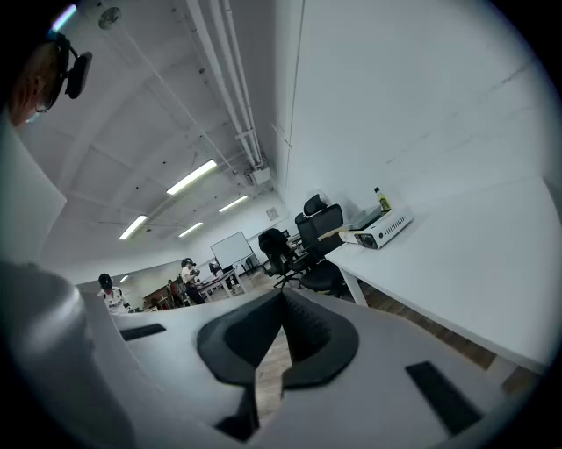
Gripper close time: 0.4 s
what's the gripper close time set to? The gripper close time is 0.4 s.
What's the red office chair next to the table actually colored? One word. Black
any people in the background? Yes, on the left side.
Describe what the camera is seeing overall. A fisheye view of an open office or lab with white walls, strip lights and exposed ceiling pipes. A white table is on the right, with black office chairs beyond it and a few people farther back. Part of someone's head is at the top left, and the gripper fills the bottom of the frame.
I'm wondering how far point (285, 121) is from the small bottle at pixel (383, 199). Roughly 5.2 ft
